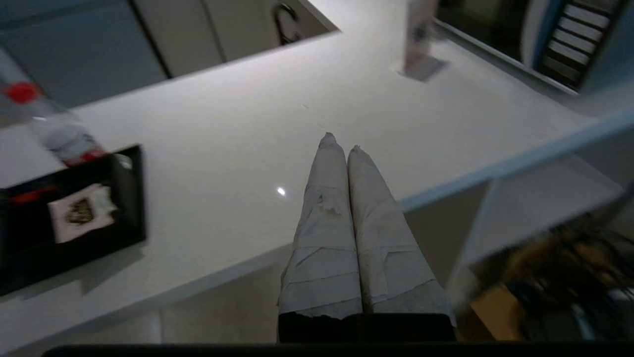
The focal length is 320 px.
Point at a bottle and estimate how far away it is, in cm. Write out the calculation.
Location: (58, 129)
Endpoints: (38, 139), (67, 110)
Apparent size = √((67 - 38)² + (139 - 110)²) = 41 px
Actual size ≈ 5.9 cm
Depth = focal length · actual size / apparent size = 320 · 5.9 / 41 = 46.0 cm
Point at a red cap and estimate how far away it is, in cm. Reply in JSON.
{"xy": [21, 90], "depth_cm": 44.3}
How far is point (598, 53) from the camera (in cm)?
51.3
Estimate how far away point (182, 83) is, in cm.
83.0
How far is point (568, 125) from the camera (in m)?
0.564
